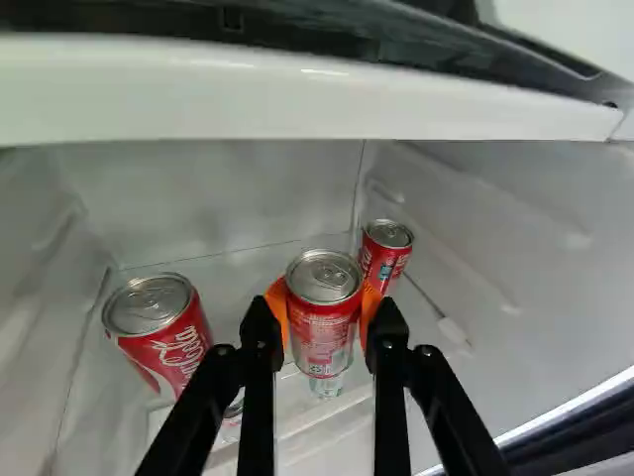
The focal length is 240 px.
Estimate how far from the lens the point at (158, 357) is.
15.0 cm from the camera.
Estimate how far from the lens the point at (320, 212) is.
40.2 cm from the camera.
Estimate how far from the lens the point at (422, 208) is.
30.2 cm from the camera.
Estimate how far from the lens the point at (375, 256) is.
25.4 cm from the camera.
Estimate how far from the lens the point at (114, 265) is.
30.2 cm from the camera.
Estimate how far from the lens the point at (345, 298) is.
15.1 cm from the camera.
